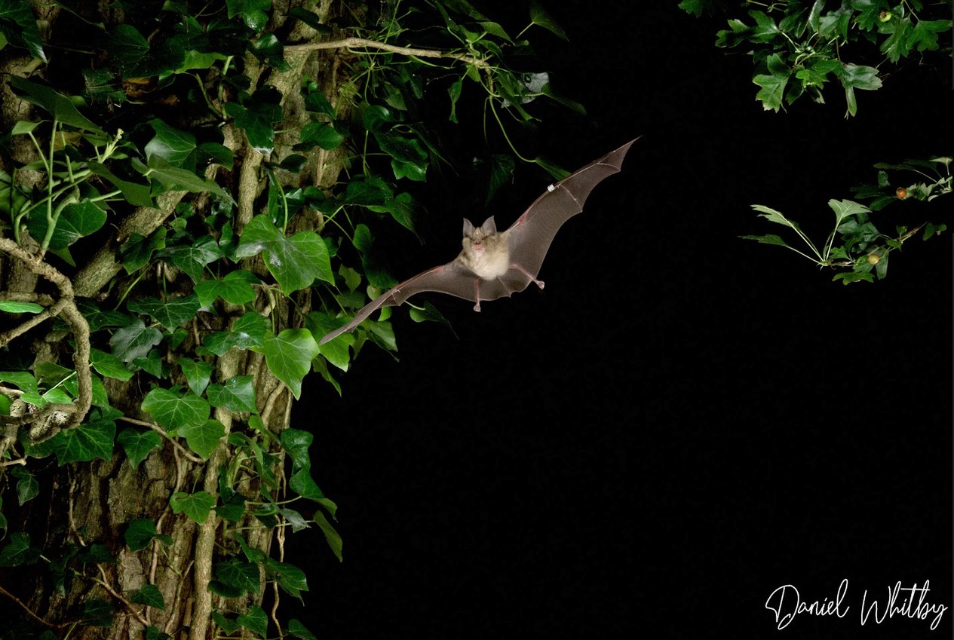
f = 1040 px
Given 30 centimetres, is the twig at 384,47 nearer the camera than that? no
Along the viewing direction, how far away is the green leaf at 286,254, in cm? Roughly 70.2 centimetres from the viewpoint.
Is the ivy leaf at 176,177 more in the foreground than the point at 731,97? yes
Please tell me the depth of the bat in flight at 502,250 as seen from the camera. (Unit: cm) About 82.7 centimetres.
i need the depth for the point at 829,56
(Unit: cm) It's about 81.8 centimetres away.
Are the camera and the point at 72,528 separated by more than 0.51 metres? yes
